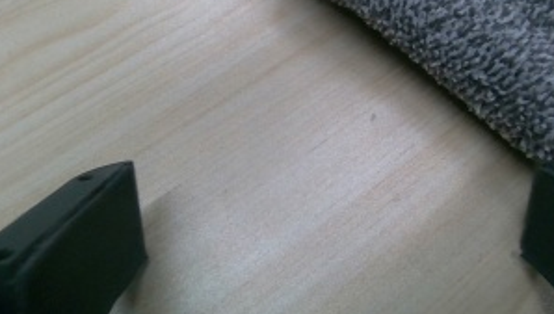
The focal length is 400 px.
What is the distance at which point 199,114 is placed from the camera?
118 millimetres

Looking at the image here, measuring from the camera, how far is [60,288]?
6.3 centimetres

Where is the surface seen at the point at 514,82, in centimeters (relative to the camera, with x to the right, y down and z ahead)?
(5.9, -1.9, 9.8)

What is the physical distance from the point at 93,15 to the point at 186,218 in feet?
0.259

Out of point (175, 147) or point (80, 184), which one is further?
point (175, 147)

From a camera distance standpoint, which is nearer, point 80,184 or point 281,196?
point 80,184

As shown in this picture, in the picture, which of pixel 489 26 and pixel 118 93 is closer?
pixel 489 26

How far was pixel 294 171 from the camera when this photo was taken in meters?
0.110

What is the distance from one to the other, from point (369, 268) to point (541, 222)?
4.0 centimetres

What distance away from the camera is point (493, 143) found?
113 millimetres

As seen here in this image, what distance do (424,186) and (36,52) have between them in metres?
0.124

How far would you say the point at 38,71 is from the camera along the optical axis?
0.411 ft

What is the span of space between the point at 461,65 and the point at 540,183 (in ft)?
0.126

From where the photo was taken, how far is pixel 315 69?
0.406 ft

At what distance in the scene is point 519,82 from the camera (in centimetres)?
9.7

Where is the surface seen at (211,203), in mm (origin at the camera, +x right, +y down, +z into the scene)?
(-17, 12, 107)

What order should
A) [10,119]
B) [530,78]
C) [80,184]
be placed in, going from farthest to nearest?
[10,119]
[530,78]
[80,184]

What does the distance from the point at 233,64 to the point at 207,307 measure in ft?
0.231

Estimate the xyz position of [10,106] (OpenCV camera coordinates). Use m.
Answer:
(-0.078, -0.015, 0.120)

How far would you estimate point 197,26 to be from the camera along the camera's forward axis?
13.2cm

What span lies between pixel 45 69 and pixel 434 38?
0.377ft

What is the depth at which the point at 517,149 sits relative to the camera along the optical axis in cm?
11.2

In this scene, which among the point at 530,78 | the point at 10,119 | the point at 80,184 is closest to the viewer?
the point at 80,184
